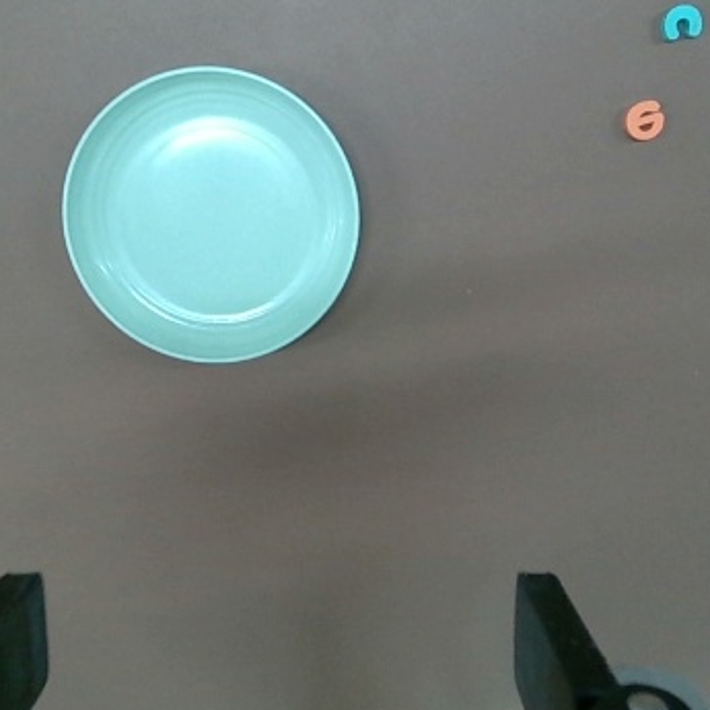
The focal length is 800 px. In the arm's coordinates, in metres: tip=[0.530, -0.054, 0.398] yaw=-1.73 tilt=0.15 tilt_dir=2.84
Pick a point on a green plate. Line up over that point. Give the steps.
Green plate: at (210, 198)
Where the gripper would land: (330, 246)
Offset right in the image ≈ -0.080 m
Offset up in the image ≈ 0.034 m
Image right, in the arm's axes = (cos(yaw), sin(yaw)) = (cos(-1.73), sin(-1.73)) = (-0.159, -0.987)
Image up, in the arm's axes = (-sin(yaw), cos(yaw)) = (0.987, -0.159)
Move = offset right × image right + offset up × image up = -0.080 × (-0.159, -0.987) + 0.034 × (0.987, -0.159) = (0.046, 0.074) m
Goal = tip + move = (0.530, -0.054) + (0.046, 0.074) = (0.576, 0.020) m
Distance to move = √(0.046² + 0.074²) = 0.087 m
Already lined up (within 0.02 m)? 0.087 ≥ 0.02, so no
